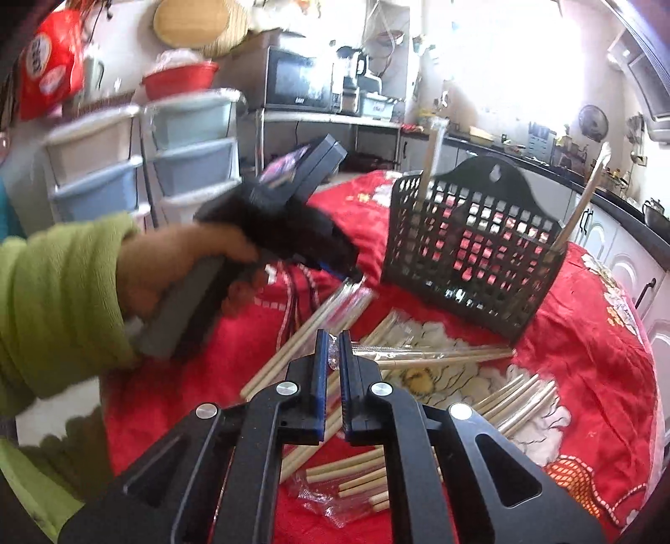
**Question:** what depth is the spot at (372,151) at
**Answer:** Approximately 68.3 inches.

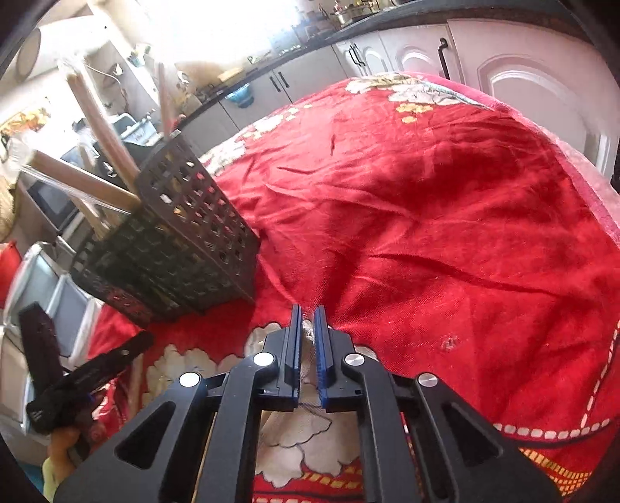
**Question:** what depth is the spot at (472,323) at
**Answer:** Approximately 3.5 inches.

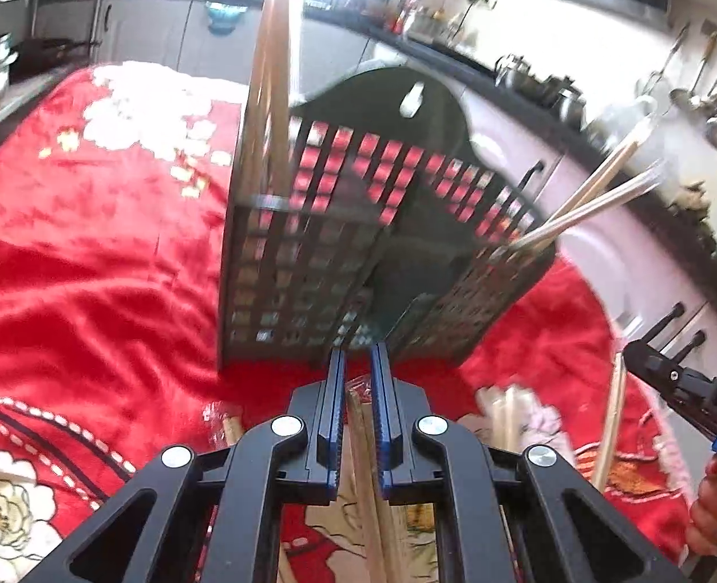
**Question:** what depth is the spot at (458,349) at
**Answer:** Approximately 9.5 inches.

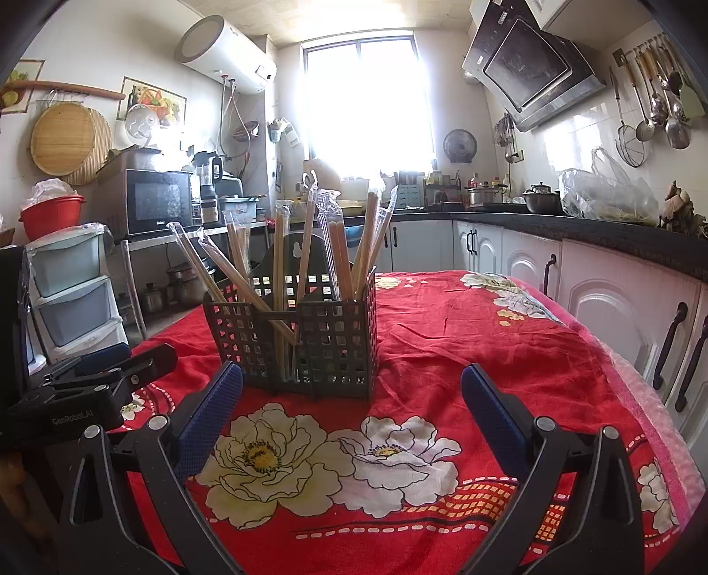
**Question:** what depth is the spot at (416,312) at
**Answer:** Approximately 17.6 inches.

